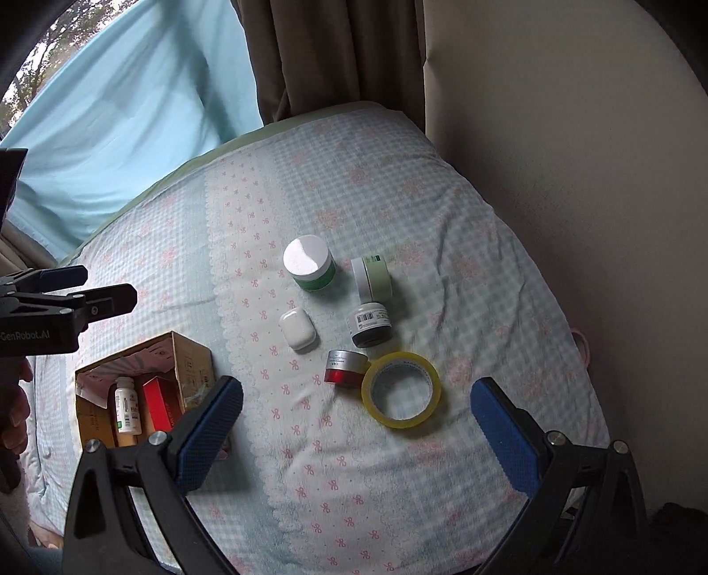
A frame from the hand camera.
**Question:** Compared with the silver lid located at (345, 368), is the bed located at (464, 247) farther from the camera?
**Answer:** yes

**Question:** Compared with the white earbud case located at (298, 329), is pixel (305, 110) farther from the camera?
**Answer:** yes

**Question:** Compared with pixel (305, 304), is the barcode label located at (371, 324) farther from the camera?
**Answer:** no

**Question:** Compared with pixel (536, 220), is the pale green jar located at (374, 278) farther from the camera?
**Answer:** no

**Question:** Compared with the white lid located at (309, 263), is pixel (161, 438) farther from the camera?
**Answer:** no

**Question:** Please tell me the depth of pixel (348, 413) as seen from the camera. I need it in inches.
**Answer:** 13.4 inches

